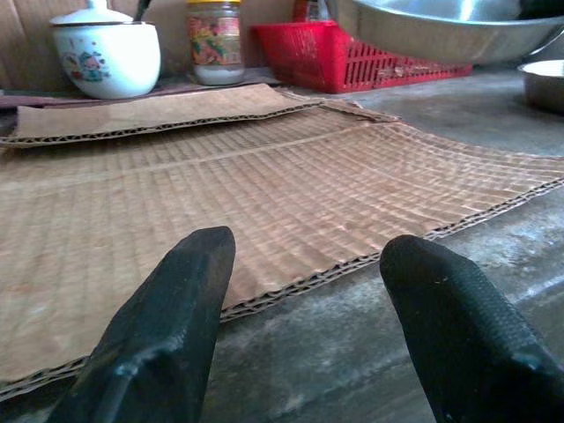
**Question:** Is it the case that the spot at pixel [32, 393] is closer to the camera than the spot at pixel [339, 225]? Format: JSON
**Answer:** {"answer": true}

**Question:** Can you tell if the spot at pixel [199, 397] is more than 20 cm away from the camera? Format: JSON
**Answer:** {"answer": false}

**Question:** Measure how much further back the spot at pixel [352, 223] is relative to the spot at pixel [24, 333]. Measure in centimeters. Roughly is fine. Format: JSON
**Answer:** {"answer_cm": 5}

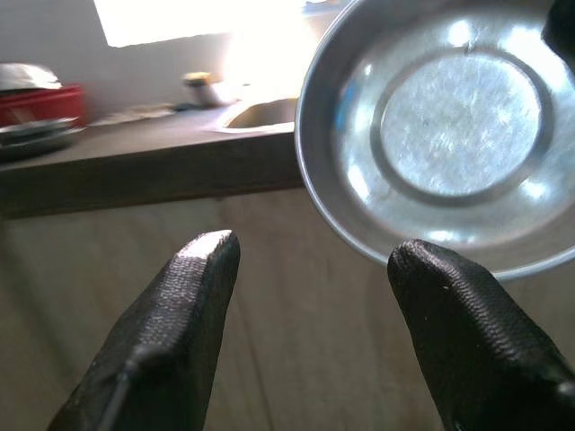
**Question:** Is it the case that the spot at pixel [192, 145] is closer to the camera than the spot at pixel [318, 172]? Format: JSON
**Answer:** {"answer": false}

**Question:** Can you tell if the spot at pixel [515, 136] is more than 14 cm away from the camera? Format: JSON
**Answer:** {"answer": true}

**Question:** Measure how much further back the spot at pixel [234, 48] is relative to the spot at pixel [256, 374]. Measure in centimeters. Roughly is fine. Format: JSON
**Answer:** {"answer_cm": 21}

